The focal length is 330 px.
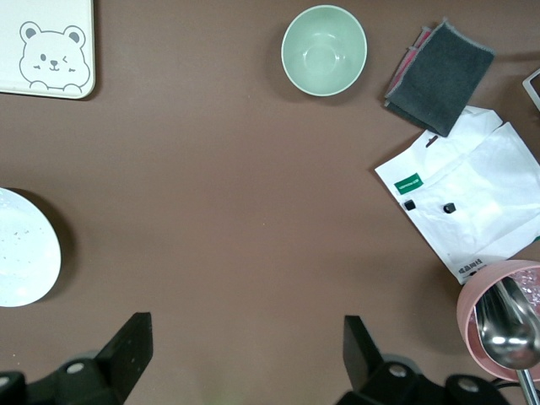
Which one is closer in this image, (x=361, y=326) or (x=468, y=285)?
(x=361, y=326)

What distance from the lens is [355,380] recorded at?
125 millimetres

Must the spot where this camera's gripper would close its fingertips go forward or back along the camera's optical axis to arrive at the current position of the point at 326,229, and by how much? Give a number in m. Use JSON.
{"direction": "forward", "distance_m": 0.407}

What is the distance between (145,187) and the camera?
1.861ft

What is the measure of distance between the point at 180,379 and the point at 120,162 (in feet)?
1.441

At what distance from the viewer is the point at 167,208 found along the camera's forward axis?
574mm

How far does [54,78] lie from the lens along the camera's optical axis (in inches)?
20.84

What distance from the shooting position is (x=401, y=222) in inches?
22.15

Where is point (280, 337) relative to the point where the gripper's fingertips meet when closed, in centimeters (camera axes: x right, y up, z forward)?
(2.7, -19.4, 45.6)

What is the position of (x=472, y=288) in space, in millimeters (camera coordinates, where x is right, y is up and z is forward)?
(326, -138, 525)

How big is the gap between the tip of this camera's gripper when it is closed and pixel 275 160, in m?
0.407

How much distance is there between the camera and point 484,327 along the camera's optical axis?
0.526 meters

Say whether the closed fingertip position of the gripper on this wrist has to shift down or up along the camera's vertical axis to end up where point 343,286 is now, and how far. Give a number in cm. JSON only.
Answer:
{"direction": "down", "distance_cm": 9.0}

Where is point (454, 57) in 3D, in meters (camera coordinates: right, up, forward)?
(0.275, 0.221, 0.489)

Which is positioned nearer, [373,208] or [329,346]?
[373,208]

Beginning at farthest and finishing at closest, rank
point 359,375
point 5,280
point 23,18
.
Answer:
point 5,280, point 23,18, point 359,375

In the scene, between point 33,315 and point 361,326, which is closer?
point 361,326

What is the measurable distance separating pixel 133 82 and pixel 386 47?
0.406 metres

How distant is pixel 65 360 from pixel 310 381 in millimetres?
491

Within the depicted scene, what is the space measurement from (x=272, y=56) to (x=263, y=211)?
0.825ft

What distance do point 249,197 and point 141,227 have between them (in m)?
0.203

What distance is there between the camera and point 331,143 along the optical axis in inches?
21.20

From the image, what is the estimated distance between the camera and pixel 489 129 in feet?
1.709

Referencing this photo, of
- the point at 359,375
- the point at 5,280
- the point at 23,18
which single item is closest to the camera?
the point at 359,375

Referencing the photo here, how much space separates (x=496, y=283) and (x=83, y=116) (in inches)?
28.92

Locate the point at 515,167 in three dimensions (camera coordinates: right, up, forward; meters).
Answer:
(0.400, 0.060, 0.531)

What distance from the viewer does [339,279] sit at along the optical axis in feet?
1.936
